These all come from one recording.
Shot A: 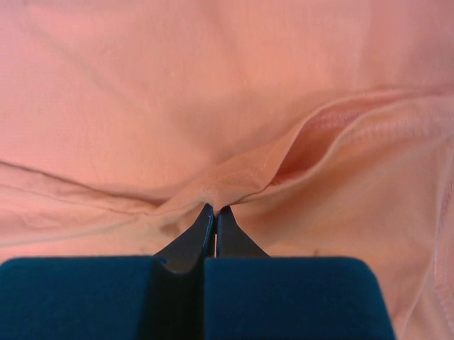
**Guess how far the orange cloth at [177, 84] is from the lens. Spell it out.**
one hundred seventy-five millimetres

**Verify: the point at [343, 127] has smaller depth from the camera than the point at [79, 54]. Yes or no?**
yes

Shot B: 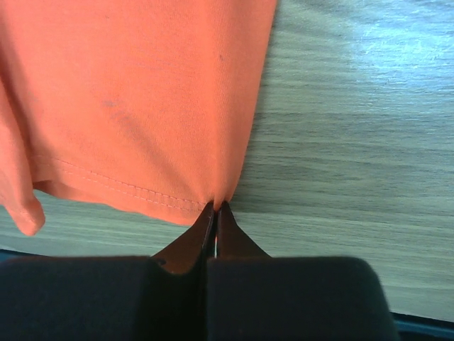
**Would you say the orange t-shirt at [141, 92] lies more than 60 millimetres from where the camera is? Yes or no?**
yes

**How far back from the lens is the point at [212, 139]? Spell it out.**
one hundred twenty millimetres

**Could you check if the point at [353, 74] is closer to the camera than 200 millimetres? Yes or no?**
yes

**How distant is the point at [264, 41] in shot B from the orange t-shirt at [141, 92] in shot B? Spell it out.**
fifty-three millimetres

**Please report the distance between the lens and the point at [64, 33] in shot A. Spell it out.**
one hundred eighty-four millimetres

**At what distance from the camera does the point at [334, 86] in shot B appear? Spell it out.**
one hundred millimetres

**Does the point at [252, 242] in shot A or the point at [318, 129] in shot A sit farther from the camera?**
the point at [318, 129] in shot A

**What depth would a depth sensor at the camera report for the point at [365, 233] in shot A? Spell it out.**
one hundred sixty-seven millimetres

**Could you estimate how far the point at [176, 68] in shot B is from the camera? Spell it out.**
one hundred six millimetres

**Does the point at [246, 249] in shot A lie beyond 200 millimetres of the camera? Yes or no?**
no

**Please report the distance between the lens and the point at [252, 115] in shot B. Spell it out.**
one hundred twelve millimetres

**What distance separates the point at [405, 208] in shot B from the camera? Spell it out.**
one hundred twenty-seven millimetres

